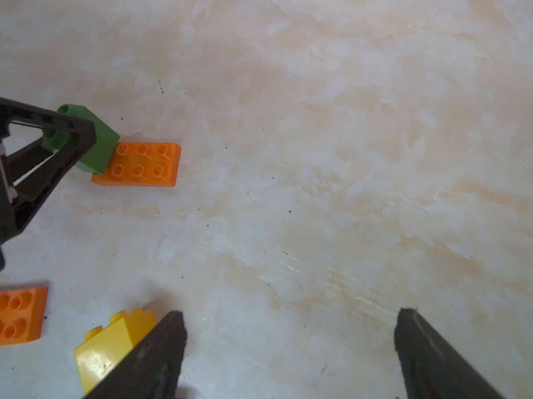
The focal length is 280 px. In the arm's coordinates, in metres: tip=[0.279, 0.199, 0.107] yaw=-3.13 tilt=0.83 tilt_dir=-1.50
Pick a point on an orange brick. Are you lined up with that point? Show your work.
Orange brick: pixel (145, 163)
Going straight down, the gripper lands at: (299, 306)
Error right in the image ≈ -0.117 m
Error up in the image ≈ 0.093 m
Image right, in the arm's axes = (cos(yaw), sin(yaw)) = (cos(-3.13), sin(-3.13)) = (-1.000, -0.012)
Image up, in the arm's axes = (-sin(yaw), cos(yaw)) = (0.012, -1.000)
Move = error right × image right + error up × image up = -0.117 × (-1.000, -0.012) + 0.093 × (0.012, -1.000) = (0.118, -0.092) m
New position = tip + move = (0.279, 0.199) + (0.118, -0.092) = (0.397, 0.107) m
Length of the move = √(0.118² + (-0.092)²) = 0.150 m
Lined up (within 0.02 m)? 0.150 ≥ 0.02, so no
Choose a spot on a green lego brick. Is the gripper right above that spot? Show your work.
Green lego brick: pixel (92, 163)
Going straight down, the gripper lands at: (299, 306)
Error right in the image ≈ -0.147 m
Error up in the image ≈ 0.088 m
Image right, in the arm's axes = (cos(yaw), sin(yaw)) = (cos(-3.13), sin(-3.13)) = (-1.000, -0.012)
Image up, in the arm's axes = (-sin(yaw), cos(yaw)) = (0.012, -1.000)
Move = error right × image right + error up × image up = -0.147 × (-1.000, -0.012) + 0.088 × (0.012, -1.000) = (0.148, -0.086) m
New position = tip + move = (0.279, 0.199) + (0.148, -0.086) = (0.427, 0.113) m
Length of the move = √(0.148² + (-0.086)²) = 0.171 m
Lined up (within 0.02 m)? 0.171 ≥ 0.02, so no
